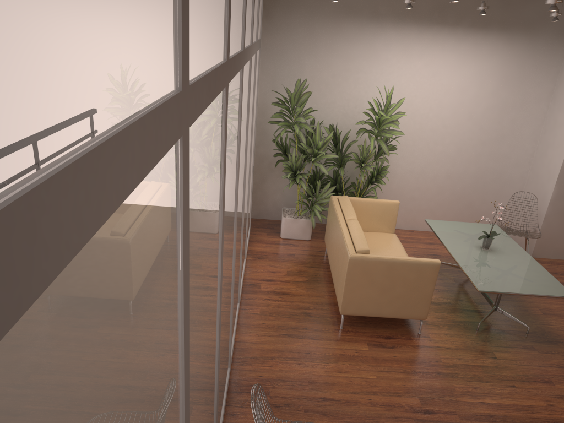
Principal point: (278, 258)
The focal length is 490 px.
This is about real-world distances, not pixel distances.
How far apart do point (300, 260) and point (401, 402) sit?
2.61m

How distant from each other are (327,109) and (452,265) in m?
2.66

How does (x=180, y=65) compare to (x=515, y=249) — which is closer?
(x=180, y=65)

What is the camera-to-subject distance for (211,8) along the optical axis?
4.84 feet

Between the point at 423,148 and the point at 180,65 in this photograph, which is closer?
the point at 180,65

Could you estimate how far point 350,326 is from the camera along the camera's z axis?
15.9 feet

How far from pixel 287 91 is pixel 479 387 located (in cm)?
405

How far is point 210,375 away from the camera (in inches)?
91.7

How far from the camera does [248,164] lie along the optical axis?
477 cm

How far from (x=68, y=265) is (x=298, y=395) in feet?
11.6

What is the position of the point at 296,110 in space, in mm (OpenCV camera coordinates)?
(215, -1799, 5920)

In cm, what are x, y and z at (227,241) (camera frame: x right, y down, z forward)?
(-29, -10, 277)

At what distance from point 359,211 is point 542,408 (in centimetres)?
298

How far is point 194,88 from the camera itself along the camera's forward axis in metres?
1.22

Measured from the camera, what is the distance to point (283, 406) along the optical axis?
3.75 metres

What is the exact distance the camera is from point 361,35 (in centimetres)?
625

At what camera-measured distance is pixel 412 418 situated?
147 inches

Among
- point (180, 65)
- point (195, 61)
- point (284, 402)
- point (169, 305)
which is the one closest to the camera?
point (180, 65)

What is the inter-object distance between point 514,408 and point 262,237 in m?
3.79

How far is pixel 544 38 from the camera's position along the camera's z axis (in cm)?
626

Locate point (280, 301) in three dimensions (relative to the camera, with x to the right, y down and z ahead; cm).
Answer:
(2, 45, 519)

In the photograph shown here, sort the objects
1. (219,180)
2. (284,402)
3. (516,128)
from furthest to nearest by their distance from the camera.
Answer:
(516,128) > (284,402) > (219,180)
